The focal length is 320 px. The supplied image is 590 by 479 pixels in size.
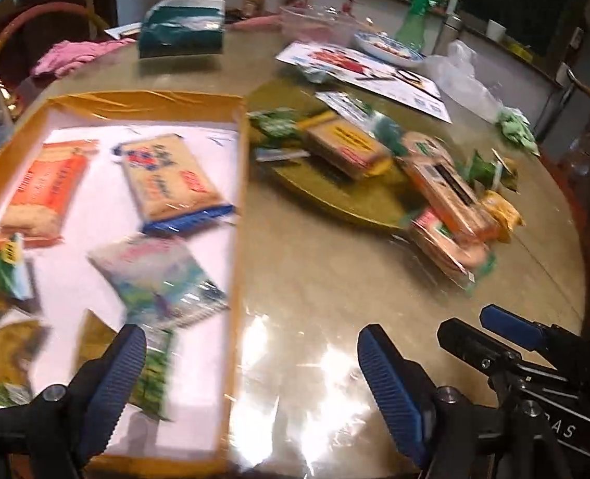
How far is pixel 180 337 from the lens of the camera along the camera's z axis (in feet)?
0.59

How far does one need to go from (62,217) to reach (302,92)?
359 mm

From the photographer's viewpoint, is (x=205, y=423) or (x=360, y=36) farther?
(x=360, y=36)

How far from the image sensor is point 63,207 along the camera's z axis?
8.01 inches

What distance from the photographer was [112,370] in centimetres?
7.9

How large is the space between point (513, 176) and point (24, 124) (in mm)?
612

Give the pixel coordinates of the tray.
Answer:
[239, 235]

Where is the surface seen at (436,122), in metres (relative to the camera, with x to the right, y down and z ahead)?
(0.240, -0.193, 0.474)

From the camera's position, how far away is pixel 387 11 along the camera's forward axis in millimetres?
1276

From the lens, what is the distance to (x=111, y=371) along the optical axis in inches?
3.10

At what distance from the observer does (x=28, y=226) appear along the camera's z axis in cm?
17.7

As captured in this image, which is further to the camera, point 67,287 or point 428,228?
point 428,228

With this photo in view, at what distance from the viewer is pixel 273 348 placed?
0.23m

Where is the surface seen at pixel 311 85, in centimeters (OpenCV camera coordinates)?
(3.1, -23.5, 45.2)

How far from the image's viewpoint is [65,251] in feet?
0.63

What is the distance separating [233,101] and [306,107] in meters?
0.14

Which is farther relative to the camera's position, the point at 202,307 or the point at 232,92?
the point at 232,92

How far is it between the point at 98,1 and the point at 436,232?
1.89m
